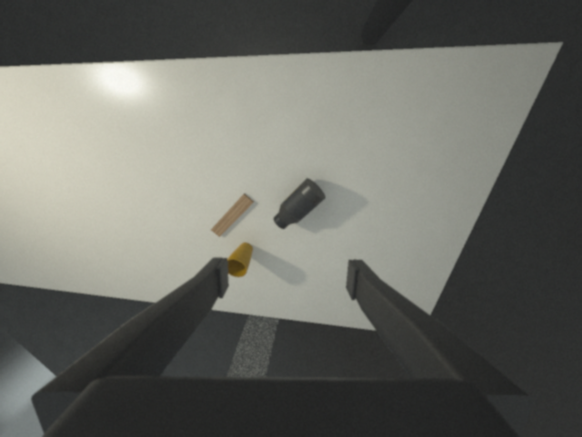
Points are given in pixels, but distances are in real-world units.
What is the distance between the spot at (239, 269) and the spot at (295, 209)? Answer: Approximately 18 centimetres.
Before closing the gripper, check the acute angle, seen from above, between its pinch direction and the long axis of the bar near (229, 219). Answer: Approximately 47 deg.
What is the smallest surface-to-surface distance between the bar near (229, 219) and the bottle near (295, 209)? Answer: Approximately 5 centimetres.
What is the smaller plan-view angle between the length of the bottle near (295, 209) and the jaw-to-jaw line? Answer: Approximately 50 deg.
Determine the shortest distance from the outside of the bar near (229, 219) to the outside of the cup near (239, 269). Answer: Approximately 4 centimetres.
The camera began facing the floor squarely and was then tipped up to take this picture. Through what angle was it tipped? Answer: Approximately 30 deg.
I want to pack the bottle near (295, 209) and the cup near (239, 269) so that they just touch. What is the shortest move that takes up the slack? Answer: Approximately 9 centimetres.
